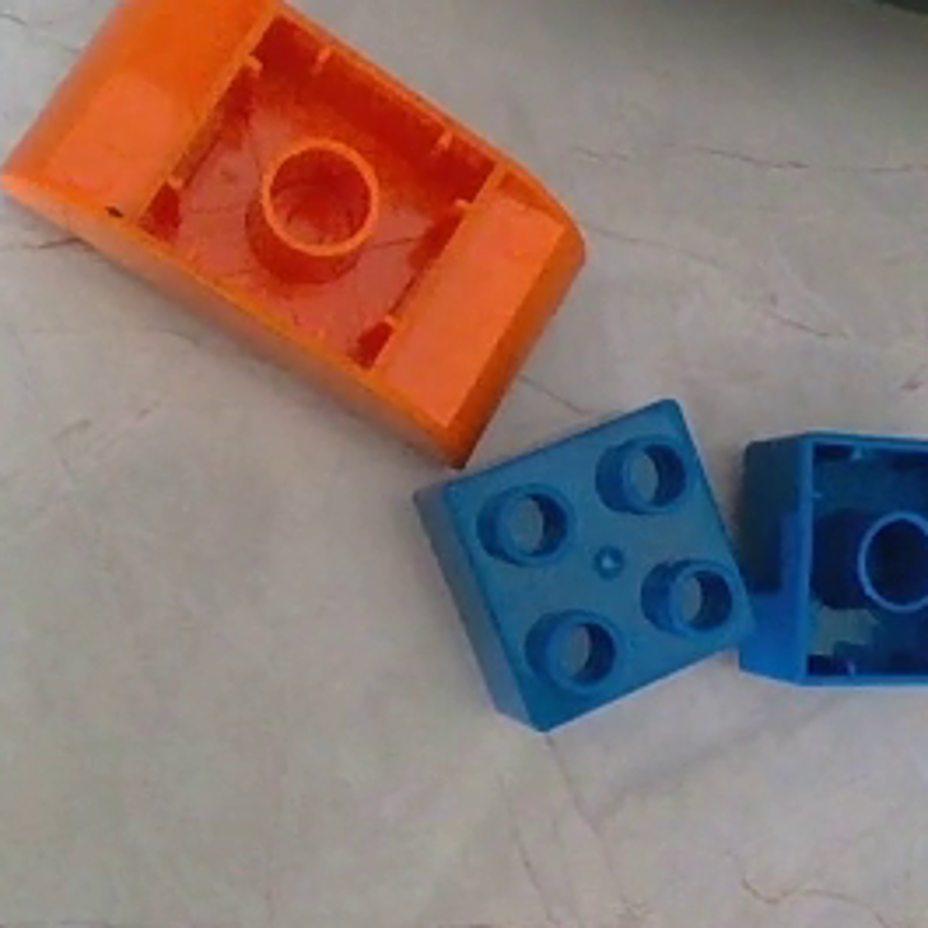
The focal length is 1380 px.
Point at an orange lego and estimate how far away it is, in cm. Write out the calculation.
Pixel: (222, 145)
Opposite edges: (83, 59), (535, 340)
Size in pixels = √((535 − 83)² + (340 − 59)²) = 532 px
Physical size ≈ 5.9 cm
Distance from the camera = focal length × physical size ÷ size in pixels = 1380 × 5.9 ÷ 532 = 15.3 cm
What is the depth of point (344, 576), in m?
0.174
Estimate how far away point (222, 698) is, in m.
0.169
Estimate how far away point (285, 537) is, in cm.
17.2
